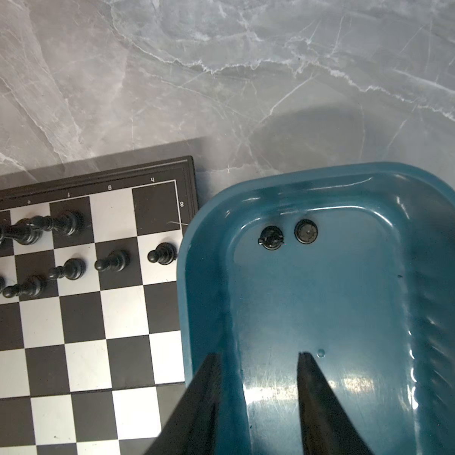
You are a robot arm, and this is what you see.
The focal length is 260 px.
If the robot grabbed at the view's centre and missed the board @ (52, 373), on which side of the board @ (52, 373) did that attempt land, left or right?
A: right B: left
A: right
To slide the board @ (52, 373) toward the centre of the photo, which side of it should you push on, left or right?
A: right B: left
B: left
